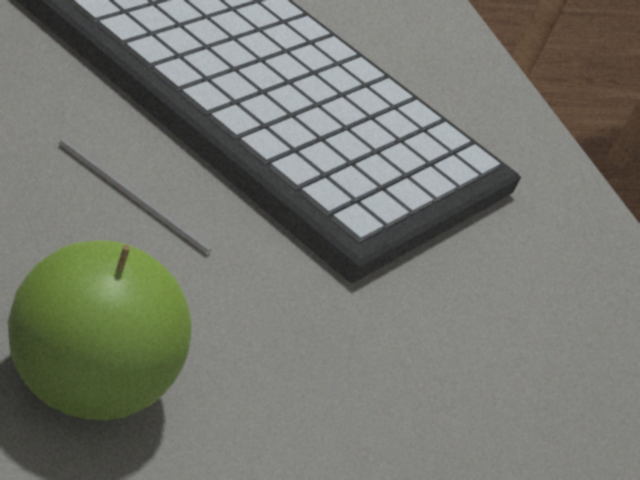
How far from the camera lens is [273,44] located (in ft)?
2.275

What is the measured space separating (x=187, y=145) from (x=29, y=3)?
4.35 inches

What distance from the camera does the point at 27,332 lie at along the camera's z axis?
0.468 m

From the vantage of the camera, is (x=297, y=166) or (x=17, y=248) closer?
(x=17, y=248)

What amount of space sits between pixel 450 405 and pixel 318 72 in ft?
0.667

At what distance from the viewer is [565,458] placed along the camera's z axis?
0.563 metres

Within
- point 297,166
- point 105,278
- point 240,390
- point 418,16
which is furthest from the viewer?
point 418,16

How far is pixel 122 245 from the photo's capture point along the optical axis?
1.605 ft

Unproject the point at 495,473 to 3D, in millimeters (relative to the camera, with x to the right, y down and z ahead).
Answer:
(68, 90, 544)

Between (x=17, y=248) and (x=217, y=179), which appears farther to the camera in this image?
(x=217, y=179)

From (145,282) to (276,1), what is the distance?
0.945ft

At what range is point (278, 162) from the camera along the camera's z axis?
0.621 metres

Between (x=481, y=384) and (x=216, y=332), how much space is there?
11.3 centimetres

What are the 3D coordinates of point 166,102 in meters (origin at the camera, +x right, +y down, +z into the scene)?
(-0.069, -0.062, 0.635)

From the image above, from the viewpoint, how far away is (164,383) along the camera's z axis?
0.480 m

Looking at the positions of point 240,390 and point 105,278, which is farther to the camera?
point 240,390

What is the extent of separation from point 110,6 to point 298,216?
0.151 m

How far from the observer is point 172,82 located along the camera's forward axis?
2.105 feet

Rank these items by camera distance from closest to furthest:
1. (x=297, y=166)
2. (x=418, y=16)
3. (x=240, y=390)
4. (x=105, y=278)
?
(x=105, y=278) < (x=240, y=390) < (x=297, y=166) < (x=418, y=16)

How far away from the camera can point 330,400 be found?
0.544 metres

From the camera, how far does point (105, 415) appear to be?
47.8cm

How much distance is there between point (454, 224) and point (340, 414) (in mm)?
145

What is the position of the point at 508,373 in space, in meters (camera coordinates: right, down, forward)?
(0.079, 0.056, 0.591)
